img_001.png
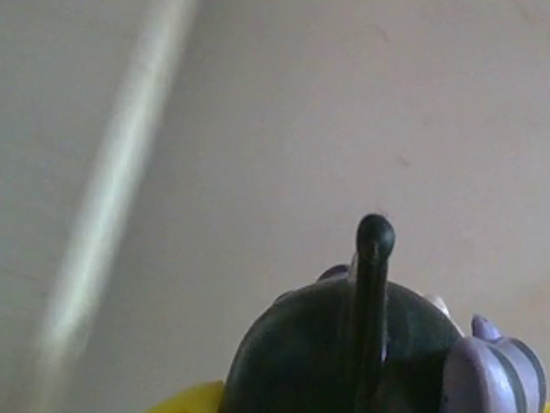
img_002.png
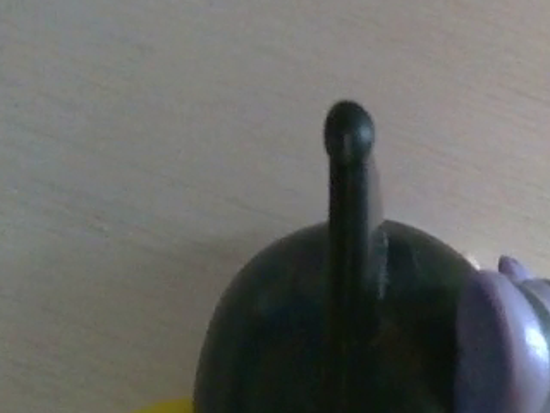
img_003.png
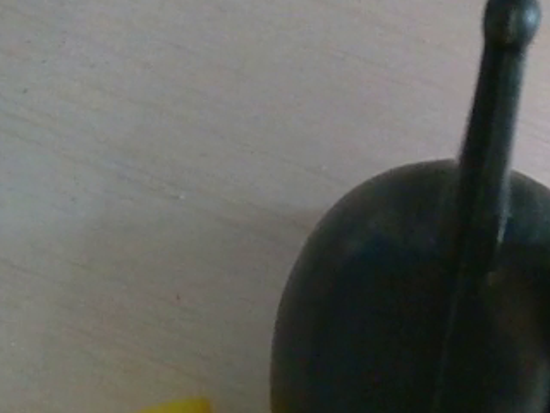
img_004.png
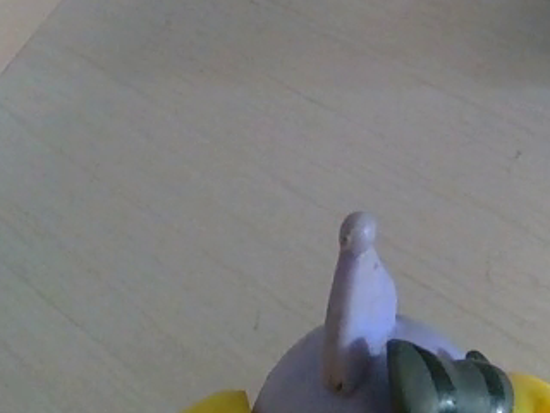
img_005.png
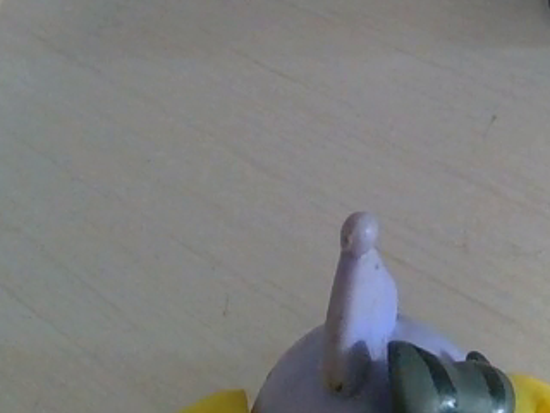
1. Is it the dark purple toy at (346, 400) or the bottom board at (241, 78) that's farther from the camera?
The bottom board
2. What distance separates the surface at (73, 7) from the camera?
193 millimeters
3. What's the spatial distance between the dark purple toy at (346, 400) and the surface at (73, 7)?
153 millimeters
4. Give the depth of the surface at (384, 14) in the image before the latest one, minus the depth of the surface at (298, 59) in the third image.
71 millimeters
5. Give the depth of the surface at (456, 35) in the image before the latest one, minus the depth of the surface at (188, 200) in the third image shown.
60 millimeters
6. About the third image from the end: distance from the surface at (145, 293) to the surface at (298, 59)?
40 millimeters
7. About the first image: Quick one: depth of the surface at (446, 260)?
171 millimeters
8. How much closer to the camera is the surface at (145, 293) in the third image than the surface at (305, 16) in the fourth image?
78 millimeters
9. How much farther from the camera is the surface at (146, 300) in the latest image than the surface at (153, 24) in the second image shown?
48 millimeters
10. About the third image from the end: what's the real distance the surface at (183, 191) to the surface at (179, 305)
16 millimeters
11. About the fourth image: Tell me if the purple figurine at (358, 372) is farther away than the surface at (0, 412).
No
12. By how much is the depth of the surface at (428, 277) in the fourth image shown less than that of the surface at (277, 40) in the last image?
21 millimeters
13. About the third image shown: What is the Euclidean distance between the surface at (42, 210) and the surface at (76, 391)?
26 millimeters
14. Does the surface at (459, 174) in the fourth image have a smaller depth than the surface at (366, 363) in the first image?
No
